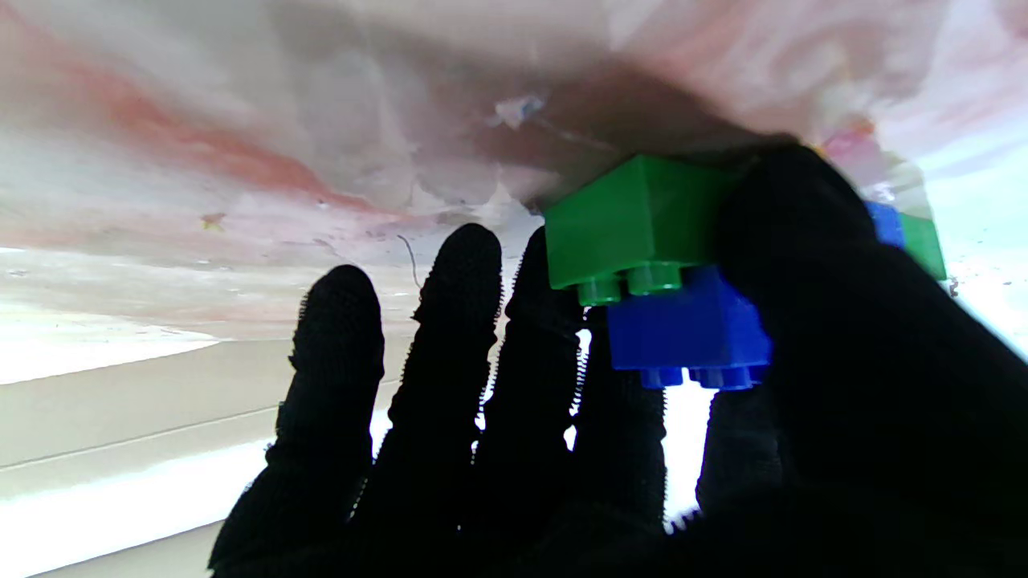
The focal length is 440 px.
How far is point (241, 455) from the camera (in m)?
0.35
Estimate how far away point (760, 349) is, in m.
0.08
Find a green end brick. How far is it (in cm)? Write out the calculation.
Location: (630, 229)
Endpoints: (548, 245), (716, 210)
Apparent span = √((716 - 548)² + (245 - 210)²) = 172 px
Actual span ≈ 3.4 cm
Depth = focal length × actual span / apparent span = 440 × 3.4 / 172 = 8.7 cm
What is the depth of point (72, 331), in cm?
24.5
